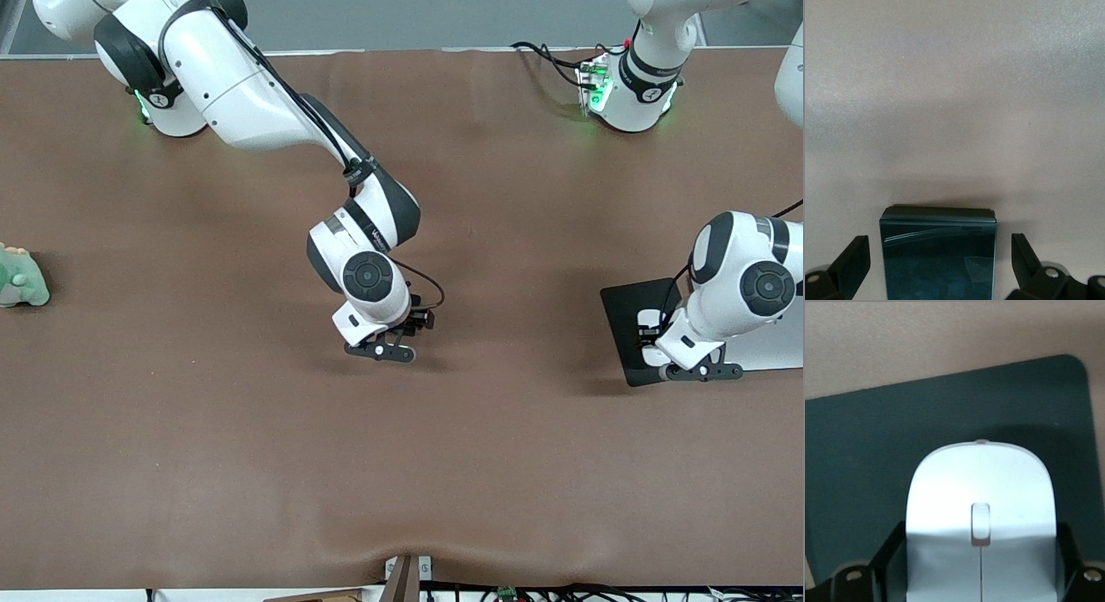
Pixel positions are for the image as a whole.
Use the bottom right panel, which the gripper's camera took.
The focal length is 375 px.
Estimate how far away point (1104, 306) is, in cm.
17.1
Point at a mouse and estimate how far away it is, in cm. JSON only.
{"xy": [982, 538], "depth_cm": 13.5}
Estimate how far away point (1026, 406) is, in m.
0.181
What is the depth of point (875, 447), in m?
0.186
